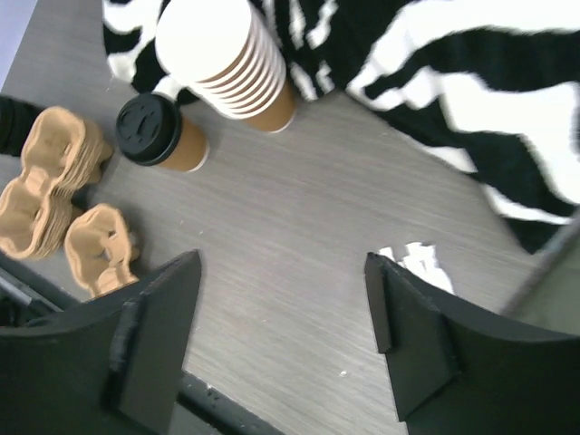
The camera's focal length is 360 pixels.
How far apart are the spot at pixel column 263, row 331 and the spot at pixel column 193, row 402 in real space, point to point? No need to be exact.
Approximately 146 mm

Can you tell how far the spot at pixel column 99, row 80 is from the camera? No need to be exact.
Approximately 571 mm

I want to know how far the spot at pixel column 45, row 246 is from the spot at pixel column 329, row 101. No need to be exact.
Approximately 427 mm

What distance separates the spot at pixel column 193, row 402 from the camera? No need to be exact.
Approximately 467 mm

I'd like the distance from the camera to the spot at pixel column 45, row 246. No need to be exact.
Approximately 479 mm

